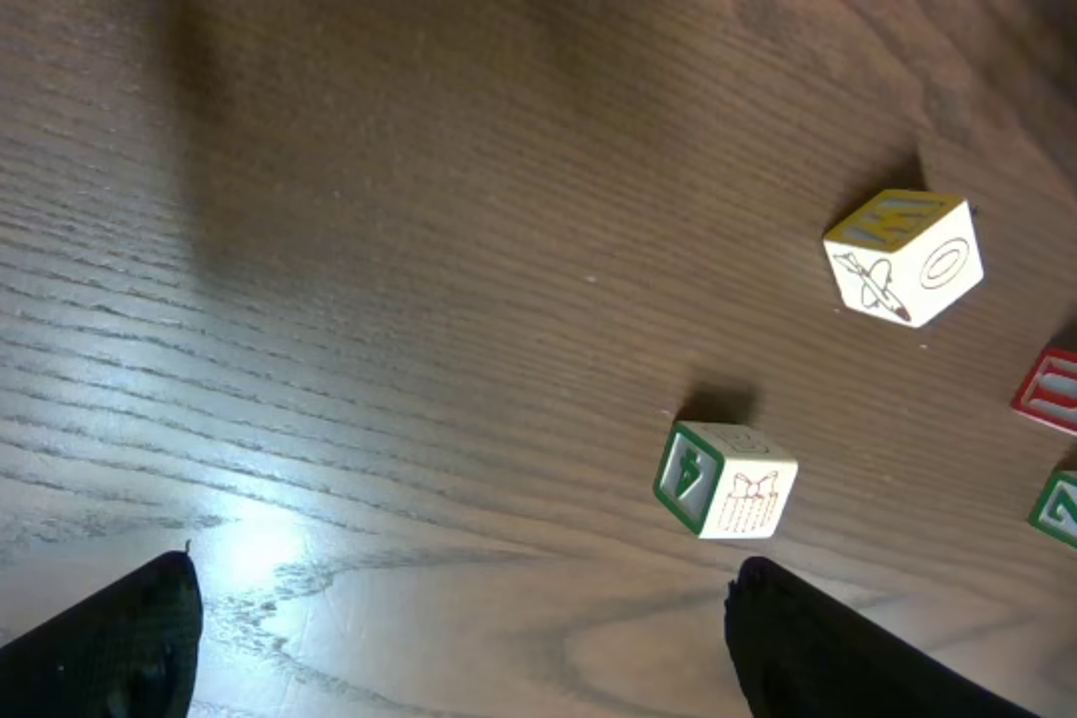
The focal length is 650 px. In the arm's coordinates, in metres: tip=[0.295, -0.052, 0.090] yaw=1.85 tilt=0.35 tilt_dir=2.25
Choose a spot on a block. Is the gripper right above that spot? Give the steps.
Block: at (902, 248)
Going straight down, the gripper lands at: (350, 369)
Gap right in the picture: about 0.162 m
Gap up in the picture: about 0.034 m
Picture right, in the arm's axes = (cos(yaw), sin(yaw)) = (cos(1.85), sin(1.85)) = (-0.276, 0.961)
Picture up, in the arm's axes = (-sin(yaw), cos(yaw)) = (-0.961, -0.276)
Move = gap right * picture right + gap up * picture up = 0.162 * (-0.276, 0.961) + 0.034 * (-0.961, -0.276) = (-0.077, 0.146) m
Goal = tip + move = (0.295, -0.052) + (-0.077, 0.146) = (0.218, 0.094) m
Length of the move = sqrt((-0.077)^2 + 0.146^2) = 0.165 m
Lined up (within 0.02 m)? 0.165 >= 0.02, so no
